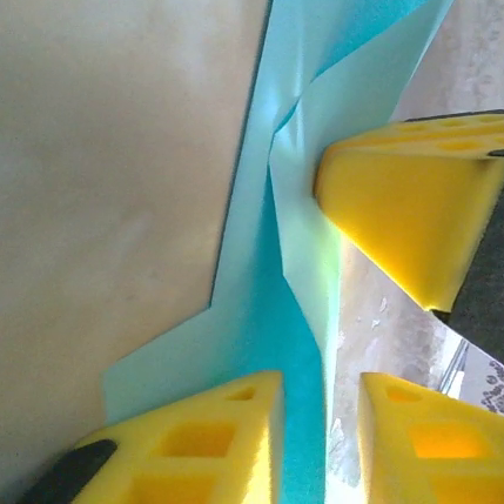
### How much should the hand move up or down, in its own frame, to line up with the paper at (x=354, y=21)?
6.7 cm up.

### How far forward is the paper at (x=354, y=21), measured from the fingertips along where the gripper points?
6.1 cm.

